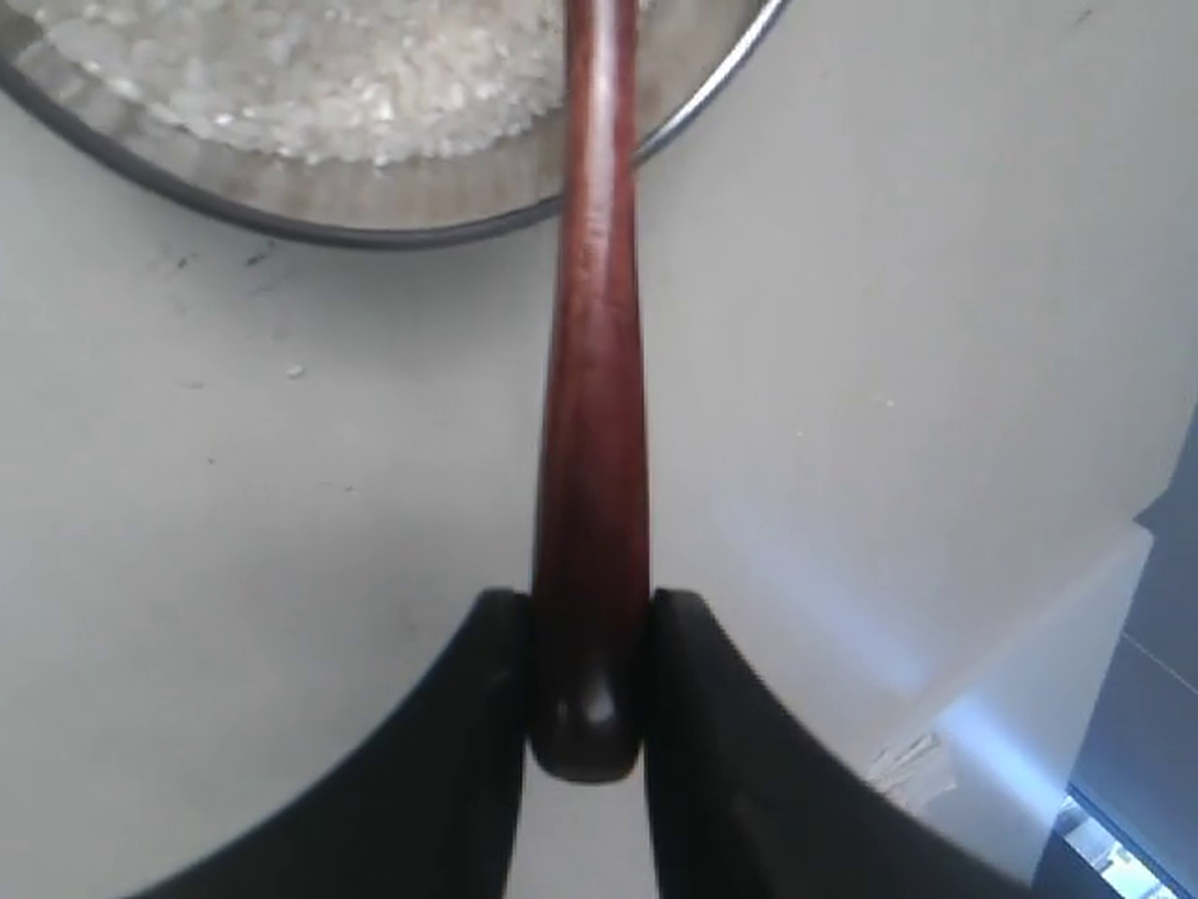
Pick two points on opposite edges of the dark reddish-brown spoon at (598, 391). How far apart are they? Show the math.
Actual size ≈ 1.2 cm
Opposite edges: (547, 391), (642, 391)
Apparent size = 642 - 547 = 95 px
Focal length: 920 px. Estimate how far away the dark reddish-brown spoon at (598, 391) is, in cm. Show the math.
Depth = focal length * actual size / apparent size = 920 * 1.2 / 95 = 11.6 cm
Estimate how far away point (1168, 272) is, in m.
0.462
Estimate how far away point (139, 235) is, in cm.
18.3
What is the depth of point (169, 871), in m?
0.289
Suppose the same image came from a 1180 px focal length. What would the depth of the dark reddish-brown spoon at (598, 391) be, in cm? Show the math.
Depth = focal length * actual size / apparent size = 1180 * 1.2 / 95 = 14.9 cm
